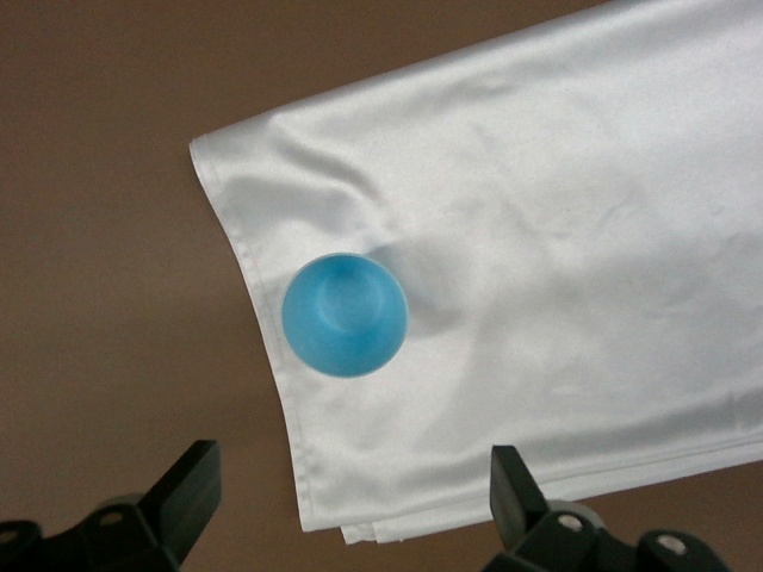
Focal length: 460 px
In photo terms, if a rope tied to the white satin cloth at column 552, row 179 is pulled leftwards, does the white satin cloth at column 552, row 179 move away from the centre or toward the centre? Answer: toward the centre
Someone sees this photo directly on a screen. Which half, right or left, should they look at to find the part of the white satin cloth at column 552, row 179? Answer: right
